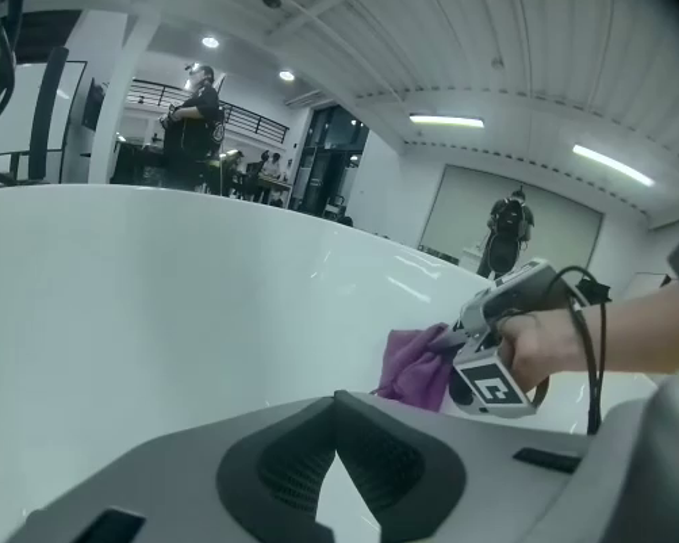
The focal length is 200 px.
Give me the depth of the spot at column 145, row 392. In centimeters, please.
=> About 22.6 centimeters from the camera.
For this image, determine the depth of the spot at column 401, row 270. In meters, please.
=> About 0.363 meters from the camera.
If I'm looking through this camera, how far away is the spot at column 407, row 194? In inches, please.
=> I'd estimate 172.4 inches.
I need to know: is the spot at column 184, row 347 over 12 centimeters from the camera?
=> Yes.
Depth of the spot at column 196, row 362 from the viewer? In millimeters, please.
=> Estimated at 295 millimeters.
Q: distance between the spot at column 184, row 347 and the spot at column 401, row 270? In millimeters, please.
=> My estimate is 404 millimeters.
